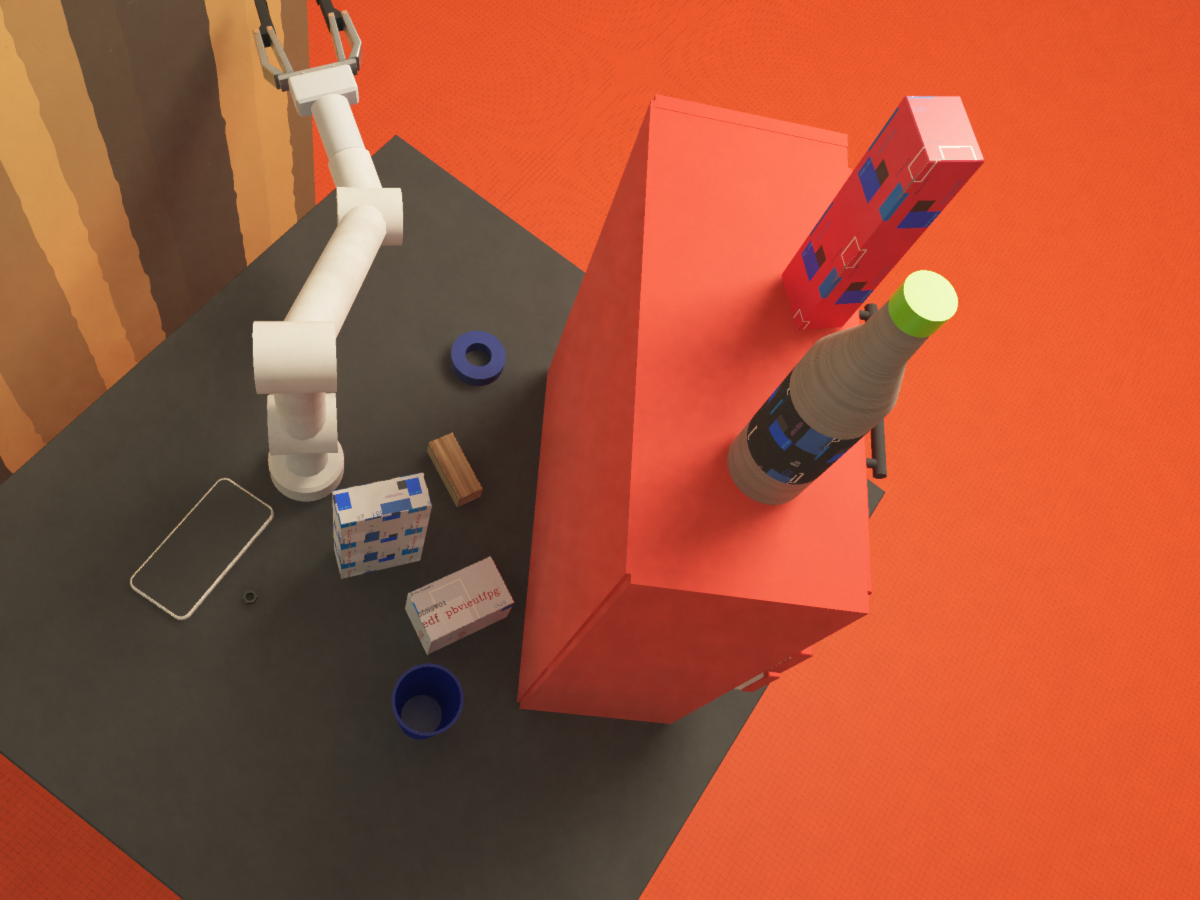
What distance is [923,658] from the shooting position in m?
2.28

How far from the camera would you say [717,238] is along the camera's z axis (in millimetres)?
811

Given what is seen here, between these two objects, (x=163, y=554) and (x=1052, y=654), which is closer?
(x=163, y=554)

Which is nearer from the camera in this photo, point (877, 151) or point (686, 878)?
point (877, 151)

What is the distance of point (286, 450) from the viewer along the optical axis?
3.427ft

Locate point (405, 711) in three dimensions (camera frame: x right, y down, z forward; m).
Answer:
(-0.203, 0.272, 1.090)

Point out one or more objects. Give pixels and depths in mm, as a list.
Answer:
- bottle (837,393): 596 mm

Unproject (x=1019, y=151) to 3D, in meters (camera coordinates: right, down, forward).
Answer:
(1.189, -0.846, 2.966)

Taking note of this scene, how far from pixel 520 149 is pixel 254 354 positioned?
1.85 metres

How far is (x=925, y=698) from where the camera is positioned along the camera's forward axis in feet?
7.38

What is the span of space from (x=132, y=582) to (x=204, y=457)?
0.16 metres

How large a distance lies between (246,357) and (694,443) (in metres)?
0.68

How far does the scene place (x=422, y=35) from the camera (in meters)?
2.66

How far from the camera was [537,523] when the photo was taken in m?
1.17

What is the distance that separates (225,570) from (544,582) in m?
0.34

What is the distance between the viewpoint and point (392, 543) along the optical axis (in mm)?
1072

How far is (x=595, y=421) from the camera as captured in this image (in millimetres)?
890

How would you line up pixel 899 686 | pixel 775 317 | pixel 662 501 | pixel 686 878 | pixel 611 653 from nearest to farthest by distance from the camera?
pixel 662 501 < pixel 775 317 < pixel 611 653 < pixel 686 878 < pixel 899 686
